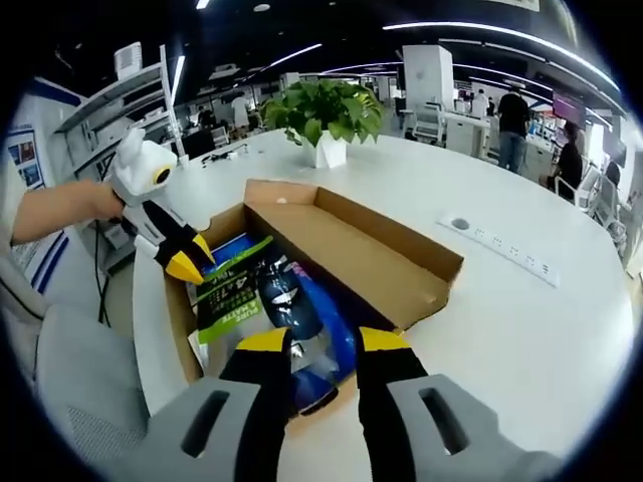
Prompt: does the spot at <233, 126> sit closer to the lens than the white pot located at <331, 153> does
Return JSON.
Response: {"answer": false}

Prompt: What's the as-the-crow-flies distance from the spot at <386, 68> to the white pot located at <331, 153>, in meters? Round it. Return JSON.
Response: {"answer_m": 6.06}

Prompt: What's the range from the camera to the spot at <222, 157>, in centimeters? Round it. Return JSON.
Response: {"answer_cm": 106}

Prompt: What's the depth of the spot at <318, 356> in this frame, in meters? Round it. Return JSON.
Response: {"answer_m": 0.14}

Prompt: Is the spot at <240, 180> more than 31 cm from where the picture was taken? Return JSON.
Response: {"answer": true}

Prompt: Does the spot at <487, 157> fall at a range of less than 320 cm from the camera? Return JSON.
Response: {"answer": true}

